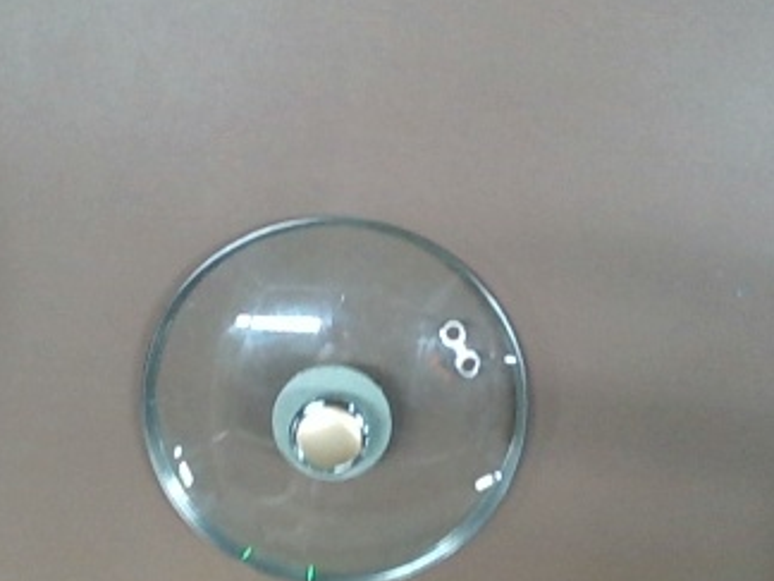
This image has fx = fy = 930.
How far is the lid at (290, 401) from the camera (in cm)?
58.2
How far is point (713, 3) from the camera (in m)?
0.527
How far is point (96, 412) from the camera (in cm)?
59.3
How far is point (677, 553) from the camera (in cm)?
59.5
